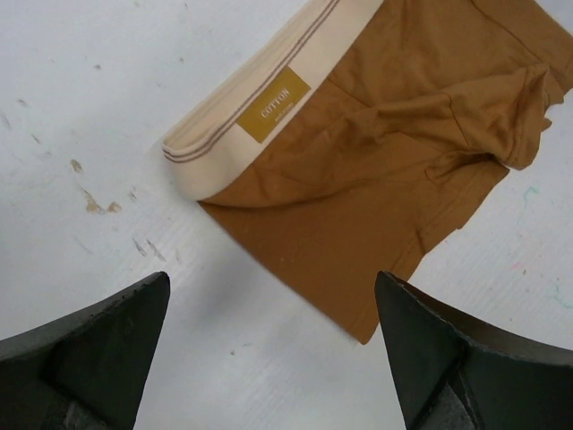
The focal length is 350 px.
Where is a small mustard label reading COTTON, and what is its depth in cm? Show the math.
Pixel: (285, 91)
Opposite edges: (248, 132), (298, 76)
Size in pixels = √((298 − 248)² + (132 − 76)²) = 75 px
Real size ≈ 5.7 cm
Distance = focal length × real size ÷ size in pixels = 350 × 5.7 ÷ 75 = 26.6 cm
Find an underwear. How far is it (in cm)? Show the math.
Pixel: (356, 142)
Opposite edges: (283, 28), (478, 207)
Size in pixels = √((478 − 283)² + (207 − 28)²) = 265 px
Real size ≈ 20.4 cm
Distance = focal length × real size ÷ size in pixels = 350 × 20.4 ÷ 265 = 26.9 cm
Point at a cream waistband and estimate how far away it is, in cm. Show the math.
Pixel: (213, 143)
Opposite edges: (249, 61), (297, 112)
Size in pixels = √((297 − 249)² + (112 − 61)²) = 70 px
Real size ≈ 5.1 cm
Distance = focal length × real size ÷ size in pixels = 350 × 5.1 ÷ 70 = 25.5 cm
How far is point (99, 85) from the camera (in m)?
0.241
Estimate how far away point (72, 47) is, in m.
0.239
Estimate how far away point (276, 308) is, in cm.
25.4
